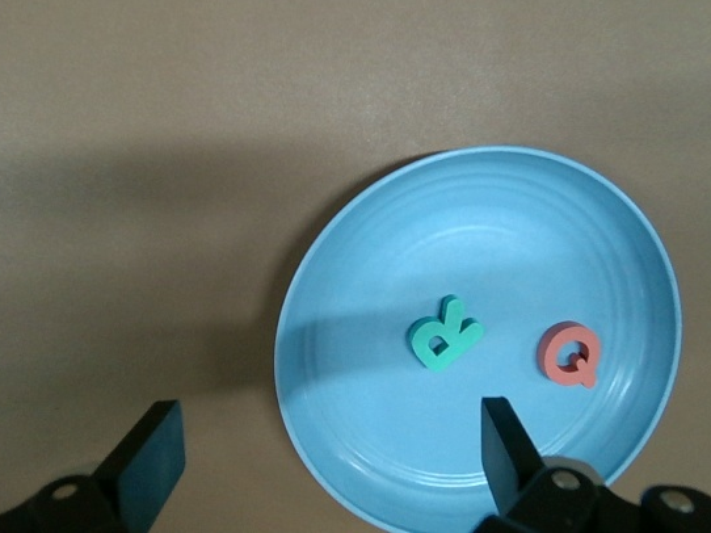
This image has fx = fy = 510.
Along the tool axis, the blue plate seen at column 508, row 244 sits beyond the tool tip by 0.09 m.
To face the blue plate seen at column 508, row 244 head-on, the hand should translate 0.08 m to the right and 0.04 m up.
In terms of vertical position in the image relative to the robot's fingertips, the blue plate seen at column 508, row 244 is further up.
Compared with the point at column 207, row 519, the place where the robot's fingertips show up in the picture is higher.
